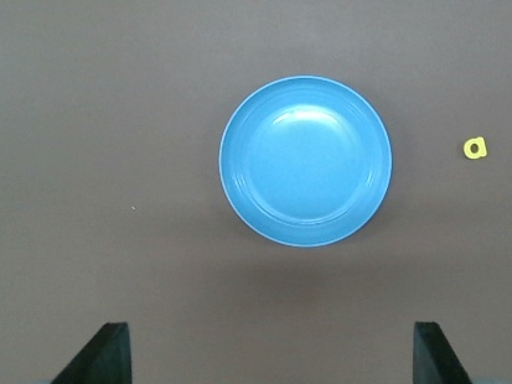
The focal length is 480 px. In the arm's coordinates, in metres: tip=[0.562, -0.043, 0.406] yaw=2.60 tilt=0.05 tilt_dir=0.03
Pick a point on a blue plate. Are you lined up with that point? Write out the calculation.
Blue plate: pixel (304, 146)
Going straight down, the gripper lands at: (310, 164)
Gap right in the picture ≈ -0.007 m
Gap up in the picture ≈ 0.021 m
Picture right, in the arm's axes = (cos(yaw), sin(yaw)) = (cos(2.60), sin(2.60)) = (-0.857, 0.516)
Picture up, in the arm's axes = (-sin(yaw), cos(yaw)) = (-0.516, -0.857)
Move = gap right × picture right + gap up × picture up = -0.007 × (-0.857, 0.516) + 0.021 × (-0.516, -0.857) = (-0.005, -0.022) m
New position = tip + move = (0.562, -0.043) + (-0.005, -0.022) = (0.557, -0.065) m
Distance to move = √((-0.005)² + (-0.022)²) = 0.023 m
Lined up (within 0.02 m)? 0.023 ≥ 0.02, so no
